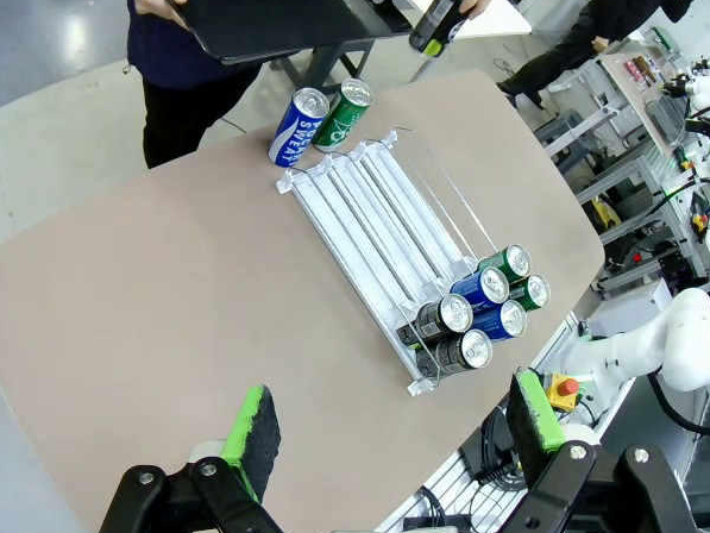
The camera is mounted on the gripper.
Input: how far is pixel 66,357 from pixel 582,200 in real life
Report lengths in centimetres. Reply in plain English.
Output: Pixel 582,200 and pixel 66,357 are 230.8 cm apart.
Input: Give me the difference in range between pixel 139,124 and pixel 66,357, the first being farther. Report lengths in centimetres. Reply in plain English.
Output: How much farther pixel 139,124 is than pixel 66,357 from the camera: 107.6 cm.
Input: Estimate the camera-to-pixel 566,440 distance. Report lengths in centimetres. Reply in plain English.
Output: Measured from the camera, pixel 566,440 is 9.2 cm away.
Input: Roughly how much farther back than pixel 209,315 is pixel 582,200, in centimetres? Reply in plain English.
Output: Relative to pixel 209,315, pixel 582,200 is further back by 153.7 cm.
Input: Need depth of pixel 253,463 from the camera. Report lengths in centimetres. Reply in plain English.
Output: In this image, the depth of pixel 253,463 is roughly 11.1 cm.
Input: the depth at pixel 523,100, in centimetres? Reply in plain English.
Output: The camera is separated from pixel 523,100 by 267.5 cm.
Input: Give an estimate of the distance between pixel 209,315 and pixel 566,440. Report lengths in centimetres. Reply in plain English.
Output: The direct distance between pixel 209,315 and pixel 566,440 works out to 50.1 cm.
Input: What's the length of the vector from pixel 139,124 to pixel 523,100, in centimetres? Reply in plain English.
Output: From pixel 139,124 to pixel 523,100 it is 240.3 cm.
